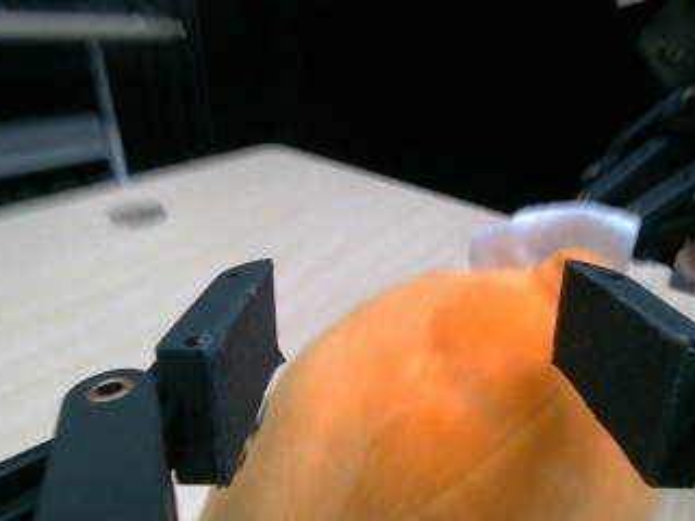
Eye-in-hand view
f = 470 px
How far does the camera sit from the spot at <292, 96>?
1.594m

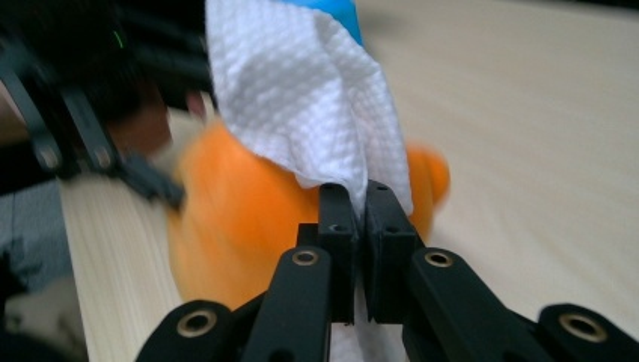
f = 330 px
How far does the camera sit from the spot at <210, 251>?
0.114m

